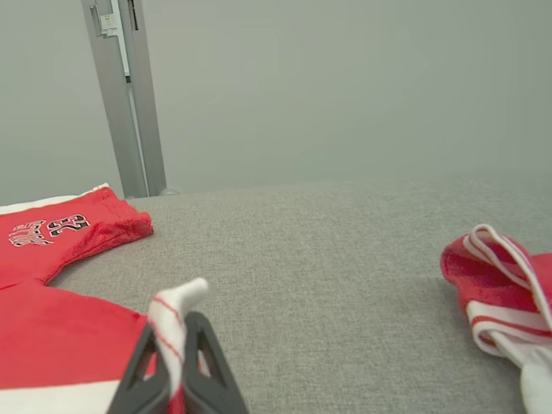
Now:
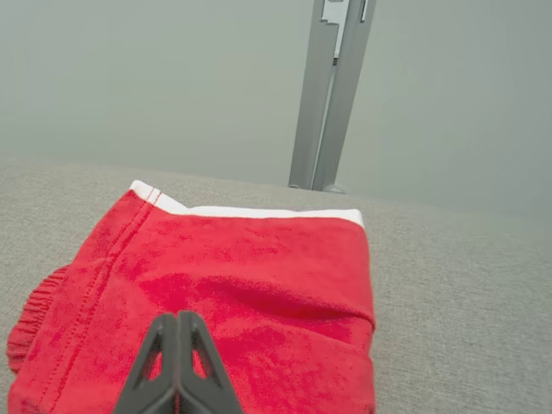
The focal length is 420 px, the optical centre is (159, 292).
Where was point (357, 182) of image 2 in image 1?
[189, 181]
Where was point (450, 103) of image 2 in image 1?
[241, 91]
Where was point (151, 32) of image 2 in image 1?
out of view
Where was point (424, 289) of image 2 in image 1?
[173, 278]
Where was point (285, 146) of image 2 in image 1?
[110, 163]
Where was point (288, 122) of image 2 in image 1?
[105, 139]
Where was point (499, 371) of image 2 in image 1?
[230, 346]
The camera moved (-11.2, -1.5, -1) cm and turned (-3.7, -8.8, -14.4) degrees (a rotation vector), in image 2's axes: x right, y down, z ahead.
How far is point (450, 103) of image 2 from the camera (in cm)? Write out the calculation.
Match in image 1: (241, 91)
Lens distortion: too large to triangulate
Depth ≈ 51.8 cm
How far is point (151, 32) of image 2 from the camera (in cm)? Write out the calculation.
Match in image 1: out of view, so can't triangulate
Depth ≈ 59.3 cm
